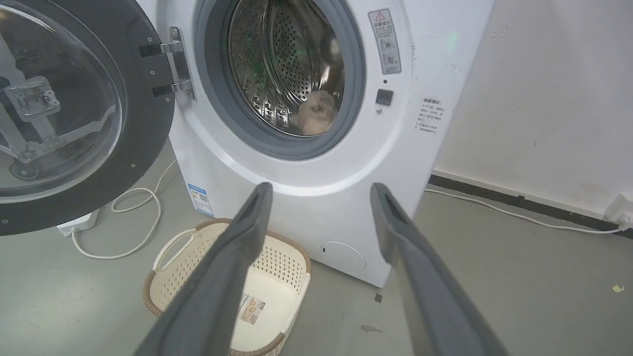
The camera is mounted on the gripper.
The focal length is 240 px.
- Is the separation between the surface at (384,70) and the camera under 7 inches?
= nope
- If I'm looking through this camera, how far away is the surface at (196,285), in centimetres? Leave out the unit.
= 6
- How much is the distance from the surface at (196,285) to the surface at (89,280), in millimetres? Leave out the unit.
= 812
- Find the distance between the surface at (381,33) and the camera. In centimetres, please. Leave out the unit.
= 32
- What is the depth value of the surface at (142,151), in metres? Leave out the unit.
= 0.48
